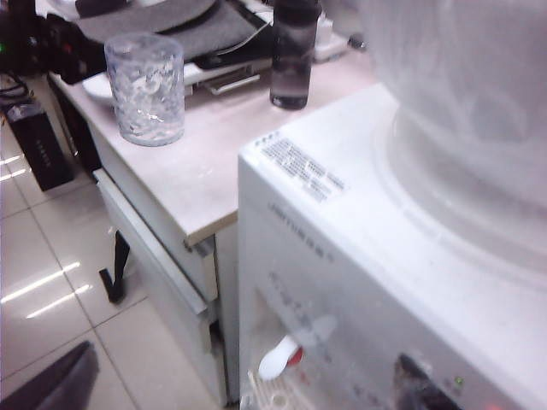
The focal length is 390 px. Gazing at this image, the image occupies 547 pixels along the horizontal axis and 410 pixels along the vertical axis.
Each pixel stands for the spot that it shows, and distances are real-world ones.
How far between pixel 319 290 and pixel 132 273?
1171 mm

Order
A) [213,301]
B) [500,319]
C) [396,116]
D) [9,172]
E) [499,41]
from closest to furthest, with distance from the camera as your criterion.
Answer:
[499,41] < [500,319] < [396,116] < [213,301] < [9,172]

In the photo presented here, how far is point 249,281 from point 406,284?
0.645ft

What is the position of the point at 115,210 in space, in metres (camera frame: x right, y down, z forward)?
(-0.346, 0.015, 0.830)

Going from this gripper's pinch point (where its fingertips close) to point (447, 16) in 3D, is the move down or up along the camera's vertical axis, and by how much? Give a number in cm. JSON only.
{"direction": "up", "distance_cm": 10.8}

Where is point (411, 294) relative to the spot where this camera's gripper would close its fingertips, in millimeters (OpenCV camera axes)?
(82, 12, 118)

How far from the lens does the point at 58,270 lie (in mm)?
1313

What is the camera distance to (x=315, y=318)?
301 millimetres

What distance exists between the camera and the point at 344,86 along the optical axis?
769mm

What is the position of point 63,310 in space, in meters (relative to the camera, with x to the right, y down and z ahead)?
(-0.667, 0.332, 1.214)

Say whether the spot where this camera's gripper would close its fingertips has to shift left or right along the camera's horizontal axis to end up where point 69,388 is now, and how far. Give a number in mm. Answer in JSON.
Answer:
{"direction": "left", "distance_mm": 33}

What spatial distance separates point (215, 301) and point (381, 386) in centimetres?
43.3

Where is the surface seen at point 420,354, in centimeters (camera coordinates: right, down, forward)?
(8.0, 8.4, 21.8)

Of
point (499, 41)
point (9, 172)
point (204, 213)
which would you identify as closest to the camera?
point (499, 41)

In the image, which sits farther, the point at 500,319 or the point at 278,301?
the point at 278,301

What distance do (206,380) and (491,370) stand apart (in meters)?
0.967

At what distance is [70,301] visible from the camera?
1237 mm

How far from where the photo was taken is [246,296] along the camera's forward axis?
1.362 feet

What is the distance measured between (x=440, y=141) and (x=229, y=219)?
349 mm

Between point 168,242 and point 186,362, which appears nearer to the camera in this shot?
point 168,242

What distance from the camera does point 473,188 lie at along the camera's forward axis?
0.239 m

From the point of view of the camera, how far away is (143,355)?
113.1cm

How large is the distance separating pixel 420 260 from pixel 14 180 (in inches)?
70.39

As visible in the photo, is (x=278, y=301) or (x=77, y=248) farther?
(x=77, y=248)

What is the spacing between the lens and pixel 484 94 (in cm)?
15.4

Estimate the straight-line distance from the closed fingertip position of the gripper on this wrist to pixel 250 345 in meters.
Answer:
0.421

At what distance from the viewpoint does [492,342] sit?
0.196 metres
